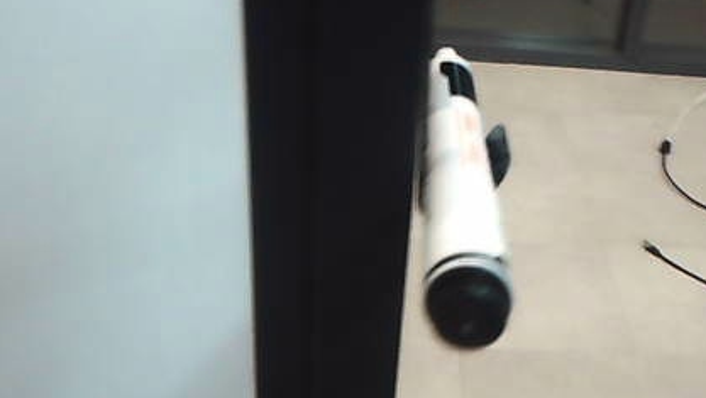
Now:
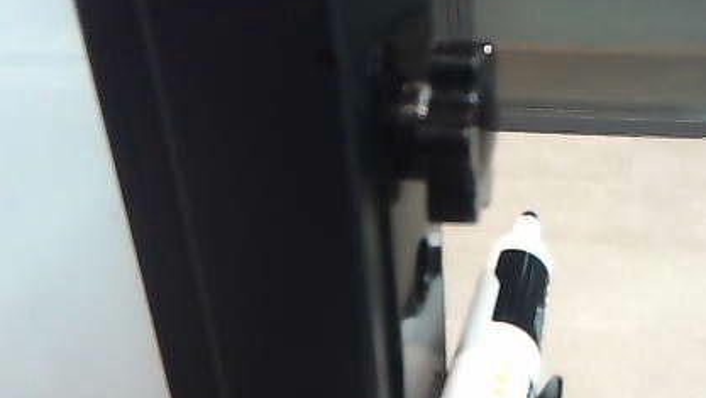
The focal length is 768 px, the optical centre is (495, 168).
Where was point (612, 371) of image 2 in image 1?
hidden
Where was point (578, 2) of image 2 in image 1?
out of view
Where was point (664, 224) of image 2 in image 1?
hidden
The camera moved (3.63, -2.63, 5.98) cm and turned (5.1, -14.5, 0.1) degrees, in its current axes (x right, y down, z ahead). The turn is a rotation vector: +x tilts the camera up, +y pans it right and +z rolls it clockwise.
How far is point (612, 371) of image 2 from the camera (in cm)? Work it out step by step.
Same point in image 1: hidden, so can't triangulate
Depth by eye: about 136.6 cm
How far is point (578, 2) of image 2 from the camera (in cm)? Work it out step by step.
Same point in image 1: out of view, so can't triangulate
Depth by eye: about 213.8 cm
